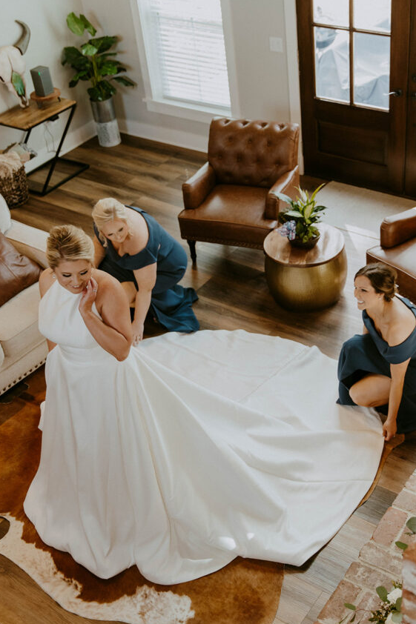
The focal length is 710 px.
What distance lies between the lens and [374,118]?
555cm

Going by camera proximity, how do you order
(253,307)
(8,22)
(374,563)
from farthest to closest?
1. (8,22)
2. (253,307)
3. (374,563)

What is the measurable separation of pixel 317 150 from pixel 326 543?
3696 mm

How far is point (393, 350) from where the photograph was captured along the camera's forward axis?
3.45 m

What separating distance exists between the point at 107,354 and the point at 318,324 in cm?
187

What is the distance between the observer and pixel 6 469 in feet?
13.3

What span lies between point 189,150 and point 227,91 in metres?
0.76

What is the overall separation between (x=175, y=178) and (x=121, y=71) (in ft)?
4.19

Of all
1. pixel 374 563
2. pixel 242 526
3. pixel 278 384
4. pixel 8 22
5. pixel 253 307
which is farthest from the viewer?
pixel 8 22

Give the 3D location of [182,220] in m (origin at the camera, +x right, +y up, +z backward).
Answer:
(-0.19, 0.66, -5.16)

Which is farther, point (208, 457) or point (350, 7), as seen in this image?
point (350, 7)

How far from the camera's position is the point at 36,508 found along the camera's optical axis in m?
3.71

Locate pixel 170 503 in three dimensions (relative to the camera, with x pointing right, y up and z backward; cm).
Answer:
(-18, -89, -333)

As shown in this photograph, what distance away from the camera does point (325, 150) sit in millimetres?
6048

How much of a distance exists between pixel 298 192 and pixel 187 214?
84 centimetres

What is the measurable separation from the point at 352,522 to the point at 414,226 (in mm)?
2031

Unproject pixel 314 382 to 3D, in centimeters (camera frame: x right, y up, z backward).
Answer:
(63, -42, -417)

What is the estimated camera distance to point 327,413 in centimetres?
394

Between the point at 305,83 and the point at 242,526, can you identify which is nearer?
the point at 242,526

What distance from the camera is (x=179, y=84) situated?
669 centimetres

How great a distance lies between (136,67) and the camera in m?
6.82

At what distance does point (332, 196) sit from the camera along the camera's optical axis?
19.4 feet
